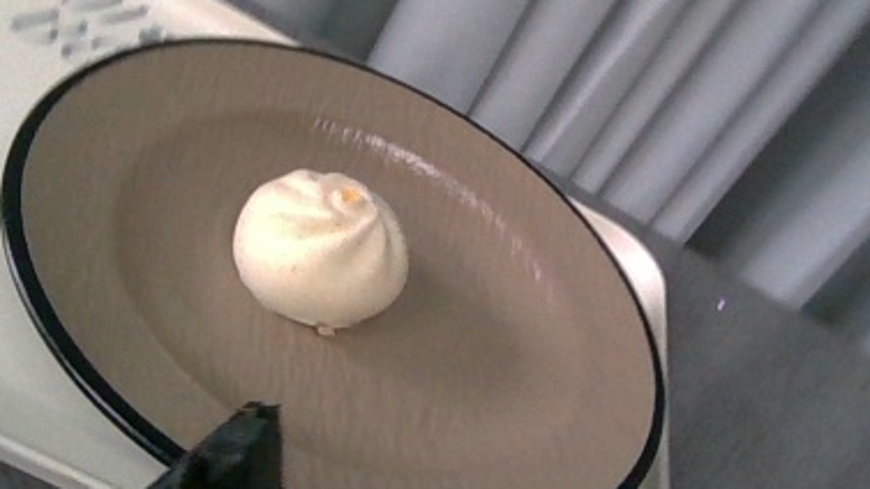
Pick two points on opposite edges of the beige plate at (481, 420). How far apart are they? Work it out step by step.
Actual size ≈ 20.8 cm
Edge pixels: (20, 135), (649, 461)
Apparent size = √((649 − 20)² + (461 − 135)²) = 708 px
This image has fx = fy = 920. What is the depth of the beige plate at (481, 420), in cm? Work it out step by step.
Distance = focal length × actual size ÷ apparent size = 920 × 20.8 ÷ 708 = 27.0 cm
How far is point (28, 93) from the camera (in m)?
0.326
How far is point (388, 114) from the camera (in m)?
0.378
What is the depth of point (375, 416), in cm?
28.4
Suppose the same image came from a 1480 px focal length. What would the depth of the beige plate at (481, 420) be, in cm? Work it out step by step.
Distance = focal length × actual size ÷ apparent size = 1480 × 20.8 ÷ 708 = 43.5 cm
